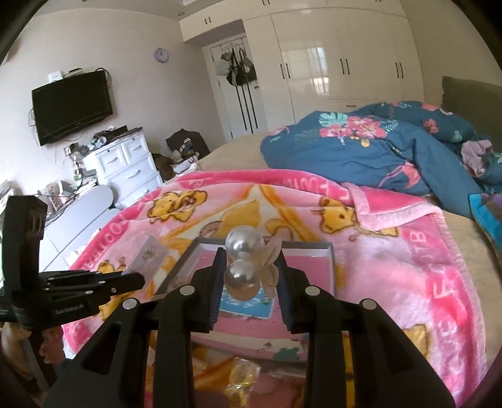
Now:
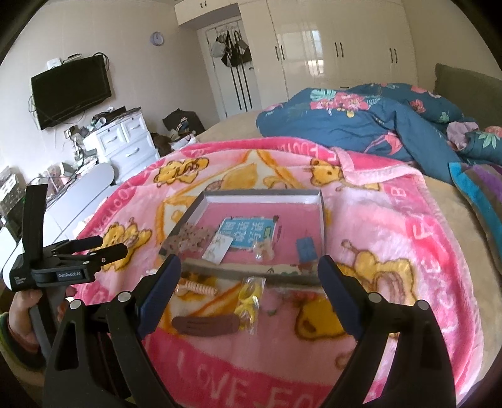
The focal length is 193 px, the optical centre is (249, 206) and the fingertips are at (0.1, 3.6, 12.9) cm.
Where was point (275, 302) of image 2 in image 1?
[270, 386]
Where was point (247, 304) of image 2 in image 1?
[238, 388]
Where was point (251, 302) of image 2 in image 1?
[243, 387]
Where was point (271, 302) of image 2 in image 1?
[265, 385]
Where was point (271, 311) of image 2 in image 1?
[265, 393]
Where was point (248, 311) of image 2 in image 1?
[239, 394]
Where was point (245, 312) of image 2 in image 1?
[236, 395]
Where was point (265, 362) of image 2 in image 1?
out of view
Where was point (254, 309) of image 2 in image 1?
[245, 393]
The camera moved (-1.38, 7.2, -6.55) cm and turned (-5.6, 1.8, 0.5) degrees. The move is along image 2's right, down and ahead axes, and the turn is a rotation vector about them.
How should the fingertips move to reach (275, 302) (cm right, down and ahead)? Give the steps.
Same point in image 1: (270, 386)
Lens distortion: too large to triangulate
Depth by eye ≈ 25.4 cm
Right of the camera ≈ 3.7 cm
Down from the camera ≈ 14.0 cm
From the fingertips = (right, down, depth) − fingertips = (3.7, 14.0, 25.4) − (0.1, 3.6, 12.9) = (3.6, 10.4, 12.5) cm
Between the fingers? no
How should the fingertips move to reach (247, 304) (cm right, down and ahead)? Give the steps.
Same point in image 1: (238, 388)
Lens distortion: too large to triangulate
Depth by eye ≈ 24.4 cm
Right of the camera ≈ -0.3 cm
Down from the camera ≈ 13.8 cm
From the fingertips = (right, down, depth) − fingertips = (-0.3, 13.8, 24.4) − (0.1, 3.6, 12.9) = (-0.4, 10.2, 11.5) cm
Between the fingers? no
